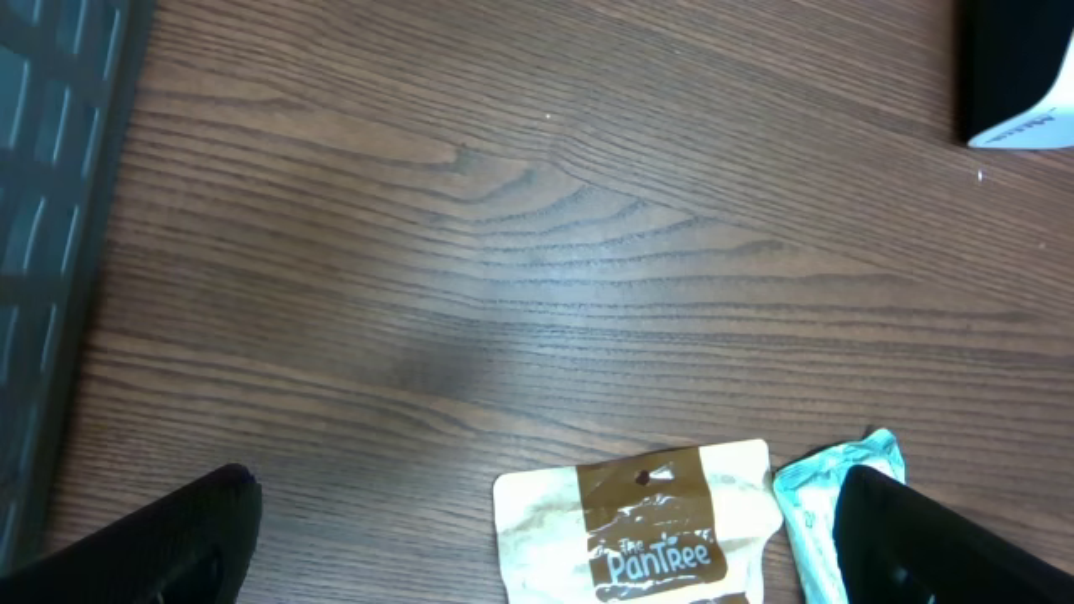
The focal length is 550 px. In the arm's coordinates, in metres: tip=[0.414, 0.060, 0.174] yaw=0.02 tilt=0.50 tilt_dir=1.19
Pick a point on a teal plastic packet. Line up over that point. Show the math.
Teal plastic packet: at (808, 484)
Going straight down, the gripper lands at: (461, 372)
Gap right in the image ≈ 0.192 m
Gap up in the image ≈ -0.066 m
Image right, in the arm's axes = (cos(yaw), sin(yaw)) = (cos(0.02), sin(0.02)) = (1.000, 0.020)
Image up, in the arm's axes = (-sin(yaw), cos(yaw)) = (-0.020, 1.000)
Move = gap right * image right + gap up * image up = 0.192 * (1.000, 0.020) + (-0.066) * (-0.020, 1.000) = (0.193, -0.062) m
Goal = tip + move = (0.414, 0.060) + (0.193, -0.062) = (0.607, -0.002) m
Distance to move = sqrt(0.193^2 + (-0.062)^2) = 0.203 m
Lined up to begin with (within 0.02 m)? 0.203 >= 0.02, so no
